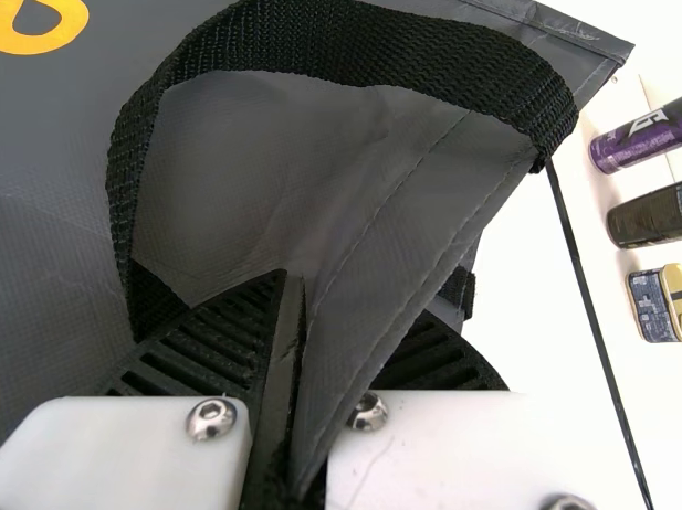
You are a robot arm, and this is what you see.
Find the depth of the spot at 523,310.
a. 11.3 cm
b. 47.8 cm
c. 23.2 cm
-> b.
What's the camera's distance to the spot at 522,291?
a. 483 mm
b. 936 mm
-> a.
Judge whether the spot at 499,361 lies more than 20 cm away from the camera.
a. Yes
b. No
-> a.
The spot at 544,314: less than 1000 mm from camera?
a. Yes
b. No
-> a.
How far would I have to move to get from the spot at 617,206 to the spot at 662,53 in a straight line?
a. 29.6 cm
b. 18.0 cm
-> a.
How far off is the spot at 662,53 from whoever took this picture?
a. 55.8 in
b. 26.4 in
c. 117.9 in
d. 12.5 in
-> b.
